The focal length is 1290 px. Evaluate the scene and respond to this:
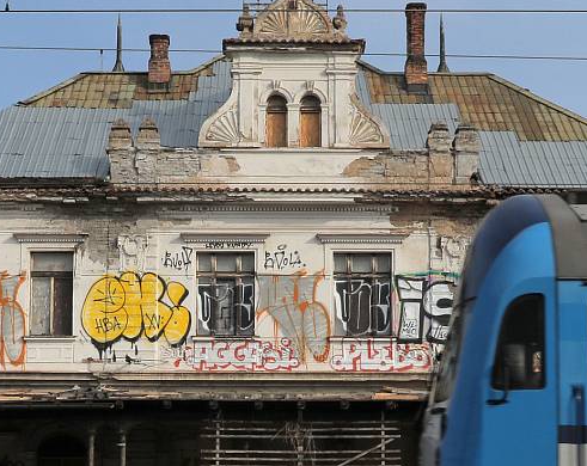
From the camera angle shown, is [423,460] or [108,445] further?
[108,445]

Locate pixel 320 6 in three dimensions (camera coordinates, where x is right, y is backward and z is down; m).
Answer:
(0.53, -24.68, -4.31)

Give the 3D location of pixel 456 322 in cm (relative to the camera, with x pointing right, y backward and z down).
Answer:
(140, -1105, 77)

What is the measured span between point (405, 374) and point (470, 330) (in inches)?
508

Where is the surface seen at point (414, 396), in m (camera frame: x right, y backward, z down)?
(2.10, -22.35, 2.84)

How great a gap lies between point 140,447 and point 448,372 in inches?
530

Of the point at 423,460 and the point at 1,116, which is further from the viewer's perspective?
the point at 1,116

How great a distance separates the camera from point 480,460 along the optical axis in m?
10.1

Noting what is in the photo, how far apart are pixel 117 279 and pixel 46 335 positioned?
66.2 inches

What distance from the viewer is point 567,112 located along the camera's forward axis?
27.2 m

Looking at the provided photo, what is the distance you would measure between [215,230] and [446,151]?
4.54 m

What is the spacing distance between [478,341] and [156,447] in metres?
14.0

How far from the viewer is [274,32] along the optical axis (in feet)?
80.6

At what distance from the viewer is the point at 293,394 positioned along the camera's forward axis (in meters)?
22.6

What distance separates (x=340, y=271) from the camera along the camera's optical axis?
23.9 metres

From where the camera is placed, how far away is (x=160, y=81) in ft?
91.9

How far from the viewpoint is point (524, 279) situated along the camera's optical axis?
1029cm

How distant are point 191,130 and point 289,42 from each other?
298cm

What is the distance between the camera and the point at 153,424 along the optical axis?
23049 mm

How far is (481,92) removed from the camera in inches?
1105

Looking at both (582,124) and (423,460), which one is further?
(582,124)
